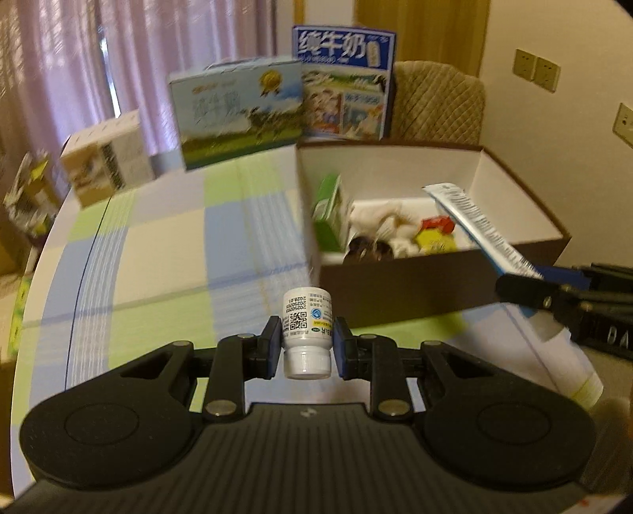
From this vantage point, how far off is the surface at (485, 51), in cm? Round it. 70 centimeters
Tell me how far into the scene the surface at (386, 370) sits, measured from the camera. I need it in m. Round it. 0.08 meters
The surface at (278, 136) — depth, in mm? 628 millimeters
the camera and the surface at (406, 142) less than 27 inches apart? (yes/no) Yes
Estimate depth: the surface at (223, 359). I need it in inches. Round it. 3 inches
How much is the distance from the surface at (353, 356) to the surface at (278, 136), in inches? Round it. 24 inches
